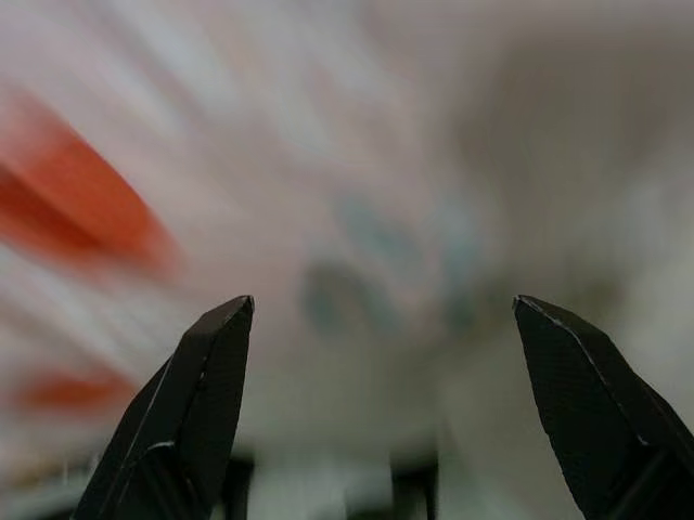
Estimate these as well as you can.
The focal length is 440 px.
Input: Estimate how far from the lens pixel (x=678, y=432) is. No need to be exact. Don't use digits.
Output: Seven centimetres
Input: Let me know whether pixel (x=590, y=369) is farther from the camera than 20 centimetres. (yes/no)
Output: No
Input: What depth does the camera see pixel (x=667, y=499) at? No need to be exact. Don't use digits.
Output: Seven centimetres
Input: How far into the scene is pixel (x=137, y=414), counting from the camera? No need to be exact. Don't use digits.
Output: Seven centimetres
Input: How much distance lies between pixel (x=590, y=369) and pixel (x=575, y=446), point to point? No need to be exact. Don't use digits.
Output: Two centimetres
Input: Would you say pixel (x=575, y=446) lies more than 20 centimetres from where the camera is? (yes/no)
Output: No
